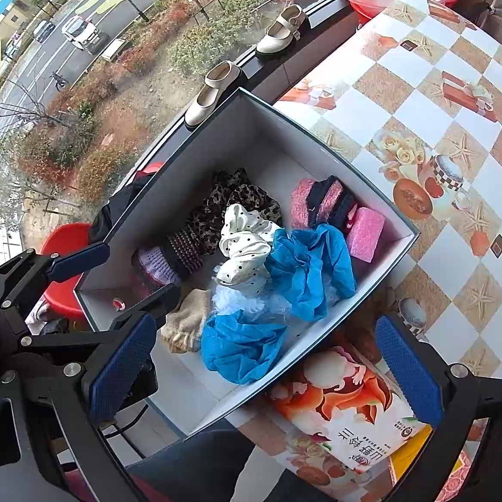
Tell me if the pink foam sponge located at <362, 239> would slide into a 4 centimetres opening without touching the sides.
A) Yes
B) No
A

